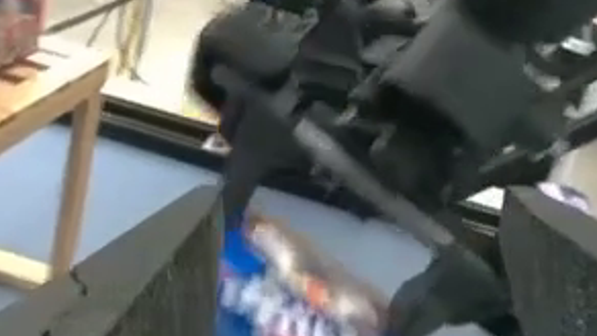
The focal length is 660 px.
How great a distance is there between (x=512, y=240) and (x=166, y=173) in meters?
0.568

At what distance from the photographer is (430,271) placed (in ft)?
0.887

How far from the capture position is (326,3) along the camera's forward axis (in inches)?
23.26

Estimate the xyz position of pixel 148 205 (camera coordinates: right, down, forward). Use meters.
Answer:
(-0.131, 0.032, 0.584)

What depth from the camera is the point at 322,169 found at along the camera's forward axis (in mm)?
279

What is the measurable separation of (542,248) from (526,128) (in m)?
0.138

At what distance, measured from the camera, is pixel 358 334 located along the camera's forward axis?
226 millimetres

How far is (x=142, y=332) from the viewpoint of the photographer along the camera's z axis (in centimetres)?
7.1

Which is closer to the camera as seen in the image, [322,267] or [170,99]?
[322,267]

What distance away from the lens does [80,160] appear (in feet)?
1.344

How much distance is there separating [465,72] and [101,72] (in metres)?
0.244

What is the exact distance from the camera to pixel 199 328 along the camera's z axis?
92 millimetres

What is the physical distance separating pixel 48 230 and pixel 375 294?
32.7 cm

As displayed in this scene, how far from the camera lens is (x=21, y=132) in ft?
1.016

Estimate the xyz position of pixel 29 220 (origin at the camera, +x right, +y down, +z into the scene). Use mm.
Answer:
(-207, 39, 518)

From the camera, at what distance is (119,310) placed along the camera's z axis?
0.067 m

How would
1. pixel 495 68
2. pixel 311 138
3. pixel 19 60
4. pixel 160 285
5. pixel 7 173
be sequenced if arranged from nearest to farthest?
pixel 160 285 → pixel 495 68 → pixel 311 138 → pixel 19 60 → pixel 7 173

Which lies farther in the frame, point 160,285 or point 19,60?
point 19,60

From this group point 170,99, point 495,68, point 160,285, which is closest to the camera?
point 160,285

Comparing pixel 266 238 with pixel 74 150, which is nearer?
pixel 266 238

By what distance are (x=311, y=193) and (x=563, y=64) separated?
0.445m

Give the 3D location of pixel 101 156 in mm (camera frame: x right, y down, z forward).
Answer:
(-191, -12, 644)

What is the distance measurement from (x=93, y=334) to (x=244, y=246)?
0.161 m
